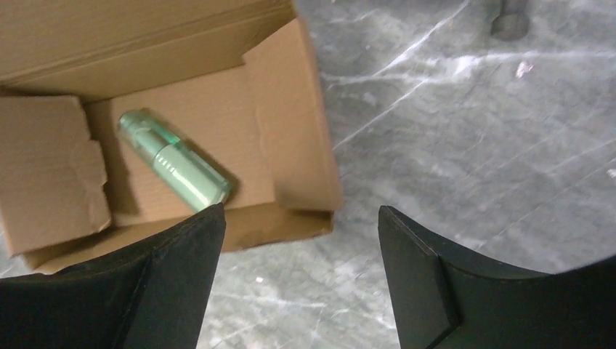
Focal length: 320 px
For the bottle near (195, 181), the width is 25 mm.
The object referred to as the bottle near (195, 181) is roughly 85 mm long.
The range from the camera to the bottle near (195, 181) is 193 mm.
